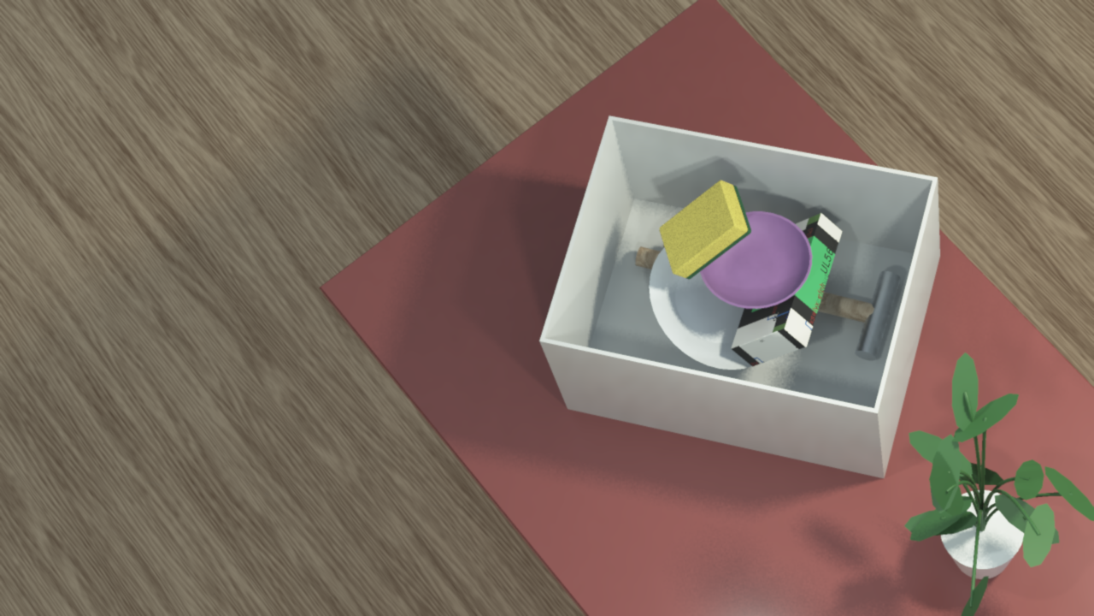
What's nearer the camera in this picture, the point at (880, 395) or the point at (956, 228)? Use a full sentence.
Looking at the point at (880, 395) and the point at (956, 228), the camera sits closer to the point at (880, 395).
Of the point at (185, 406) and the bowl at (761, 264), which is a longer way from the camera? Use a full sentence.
Of the point at (185, 406) and the bowl at (761, 264), the one with the larger depth is the point at (185, 406).
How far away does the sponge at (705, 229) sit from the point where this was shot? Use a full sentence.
The sponge at (705, 229) has a depth from the camera of 294 cm.
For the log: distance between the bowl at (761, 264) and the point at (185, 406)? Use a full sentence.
Measured point to point, the bowl at (761, 264) and the point at (185, 406) are 132 cm apart.
